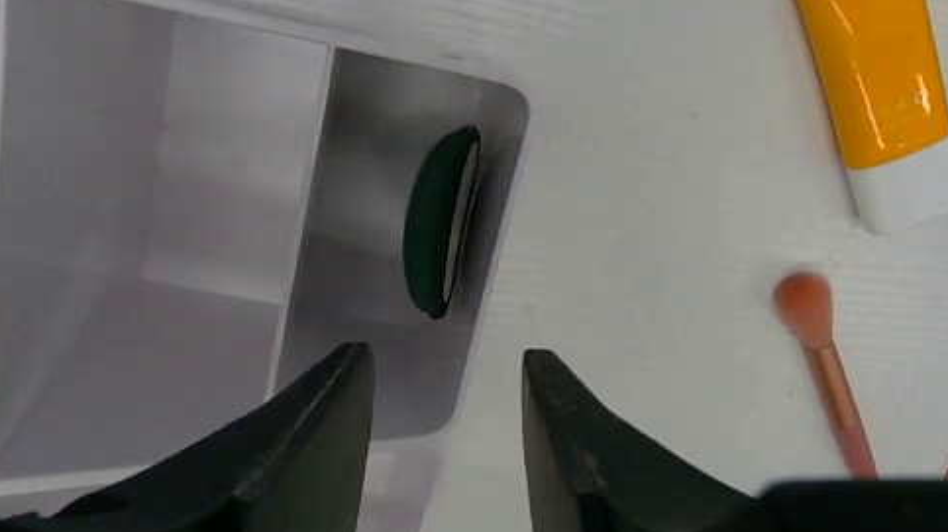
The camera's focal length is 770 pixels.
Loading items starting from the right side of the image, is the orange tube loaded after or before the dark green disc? before
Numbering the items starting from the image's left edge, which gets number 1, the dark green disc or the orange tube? the dark green disc
